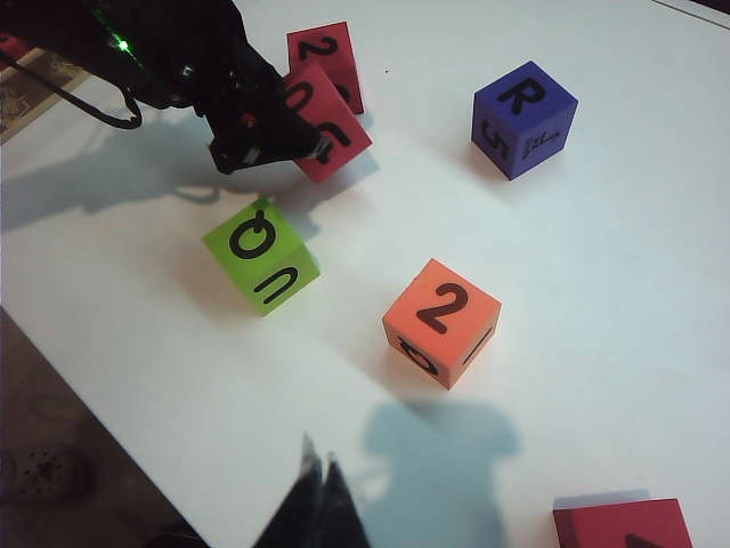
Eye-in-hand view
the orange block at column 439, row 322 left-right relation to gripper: right
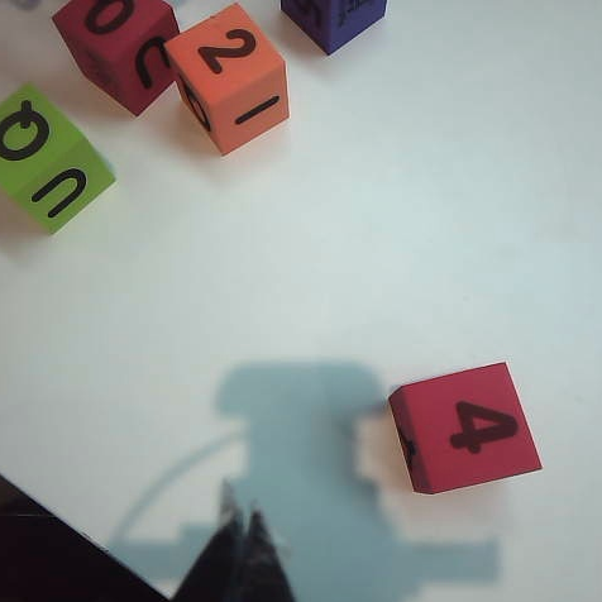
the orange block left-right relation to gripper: left
